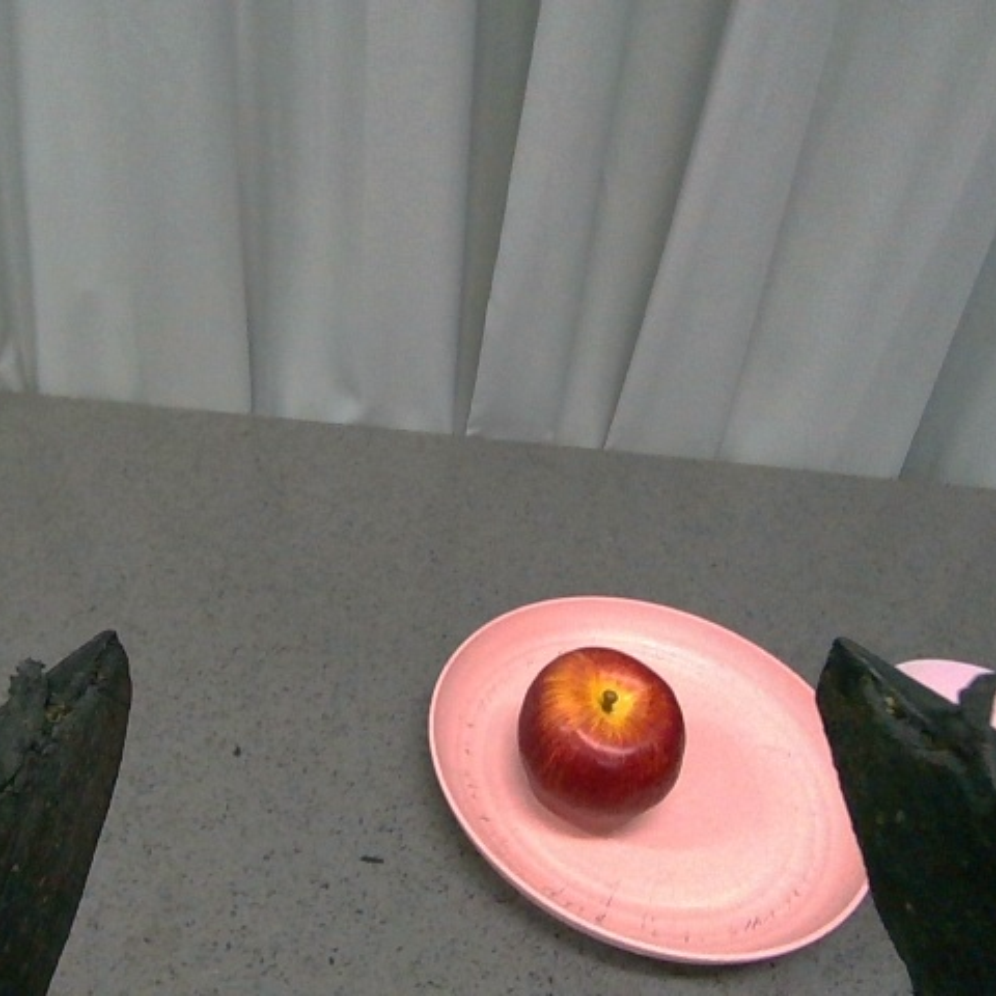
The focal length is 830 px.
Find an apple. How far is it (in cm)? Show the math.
Pixel: (602, 735)
Endpoints: (600, 648), (600, 828)
Size in the image = 828 − 648 = 180 px
Physical size ≈ 8.4 cm
Distance from the camera = focal length × physical size ÷ size in the image = 830 × 8.4 ÷ 180 = 38.7 cm
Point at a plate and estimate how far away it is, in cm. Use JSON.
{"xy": [739, 870], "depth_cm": 39.4}
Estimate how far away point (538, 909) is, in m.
0.38
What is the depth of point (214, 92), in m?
0.63
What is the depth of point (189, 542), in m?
0.60
